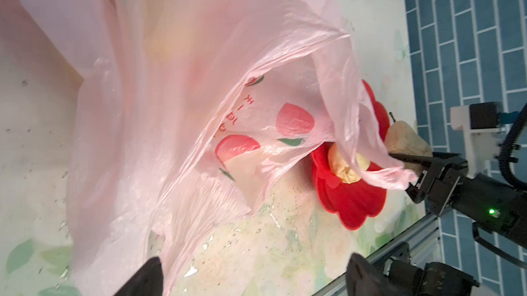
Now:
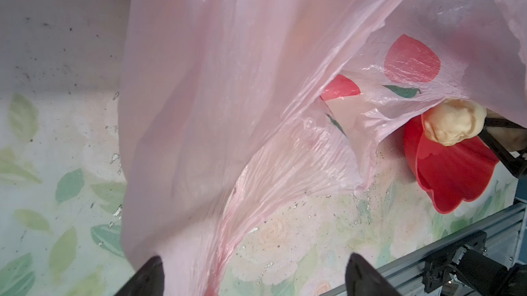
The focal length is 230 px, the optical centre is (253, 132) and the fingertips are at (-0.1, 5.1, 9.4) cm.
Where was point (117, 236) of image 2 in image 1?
out of view
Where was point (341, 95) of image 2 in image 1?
[247, 150]
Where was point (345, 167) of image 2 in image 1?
[235, 201]
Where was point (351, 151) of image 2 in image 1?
[238, 190]
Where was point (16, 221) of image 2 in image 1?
out of view
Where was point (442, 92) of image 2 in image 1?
[319, 138]
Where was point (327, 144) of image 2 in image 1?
[220, 188]
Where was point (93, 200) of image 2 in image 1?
[41, 265]
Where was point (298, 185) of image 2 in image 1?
[207, 221]
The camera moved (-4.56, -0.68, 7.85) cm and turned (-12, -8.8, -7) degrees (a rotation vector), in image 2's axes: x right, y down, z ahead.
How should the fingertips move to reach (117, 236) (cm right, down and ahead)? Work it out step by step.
Same point in image 1: out of view, so can't triangulate
Depth ~ 19.8 cm
Right of the camera ~ -11.7 cm
Down from the camera ~ 8.3 cm
From the fingertips = (right, down, depth) - fingertips = (-11.7, 8.3, 19.8) - (-0.1, 5.1, 9.4) = (-11.6, 3.2, 10.4) cm
Between the fingers? no
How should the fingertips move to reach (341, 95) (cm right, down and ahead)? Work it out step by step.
Same point in image 1: (247, 150)
Lens distortion: small
Without the rotation = (247, 150) rotated by (12, 8.8, 7) degrees = (283, 103)
Parallax in x = 283 - 341 = -58 px
Pixels from centre = 283 - 253 = 30 px
Depth = (focal length * move right - pixels from centre * move ahead) / parallax = (230 * (-4.56) - 30 * 7.85) / (-58) = (-1048.8 - 235.5) / (-58) = -1284.3 / (-58) = 22.1 cm
Right of the camera ~ 8.5 cm
Down from the camera ~ -3.3 cm
From the fingertips = (right, down, depth) - fingertips = (8.5, -3.3, 22.1) - (-0.1, 5.1, 9.4) = (8.6, -8.4, 12.7) cm
Between the fingers? no
